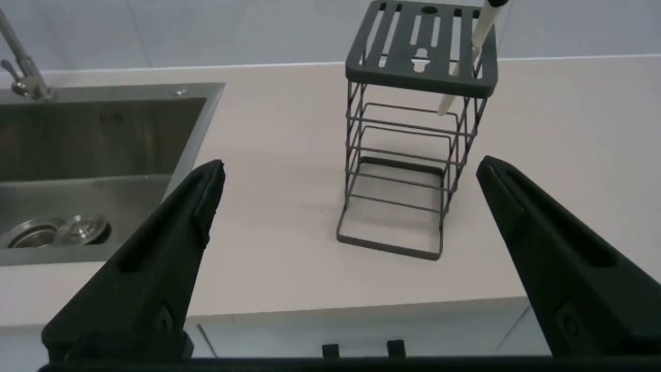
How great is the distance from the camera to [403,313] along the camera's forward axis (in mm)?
320

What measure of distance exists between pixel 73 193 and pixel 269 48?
0.48 metres

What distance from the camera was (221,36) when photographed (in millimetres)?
681

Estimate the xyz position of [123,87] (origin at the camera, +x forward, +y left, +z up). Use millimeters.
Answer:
(639, 386, 200)

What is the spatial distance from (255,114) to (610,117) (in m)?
0.60

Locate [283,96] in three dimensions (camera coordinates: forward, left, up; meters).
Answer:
(0.612, 0.080, 0.174)

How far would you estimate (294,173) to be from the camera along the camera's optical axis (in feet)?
1.48

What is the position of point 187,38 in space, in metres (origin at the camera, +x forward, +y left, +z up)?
(0.680, 0.282, 0.311)

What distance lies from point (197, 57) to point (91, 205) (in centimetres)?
35.7

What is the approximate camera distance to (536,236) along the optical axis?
0.09m

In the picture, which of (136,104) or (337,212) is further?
(136,104)

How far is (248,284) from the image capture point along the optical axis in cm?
33.0

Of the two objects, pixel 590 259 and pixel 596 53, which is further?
pixel 596 53

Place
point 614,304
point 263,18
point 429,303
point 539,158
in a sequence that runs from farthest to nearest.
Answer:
point 263,18, point 539,158, point 429,303, point 614,304

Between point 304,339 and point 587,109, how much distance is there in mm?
615

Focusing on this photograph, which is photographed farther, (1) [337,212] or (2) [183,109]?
(2) [183,109]

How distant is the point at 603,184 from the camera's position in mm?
441

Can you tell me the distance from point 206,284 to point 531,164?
445 mm

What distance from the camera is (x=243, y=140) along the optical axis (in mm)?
509

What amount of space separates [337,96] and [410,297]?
40.5cm

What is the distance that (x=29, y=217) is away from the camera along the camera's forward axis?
0.61m

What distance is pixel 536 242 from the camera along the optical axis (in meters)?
0.09

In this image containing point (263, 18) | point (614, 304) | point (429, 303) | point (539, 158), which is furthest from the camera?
point (263, 18)
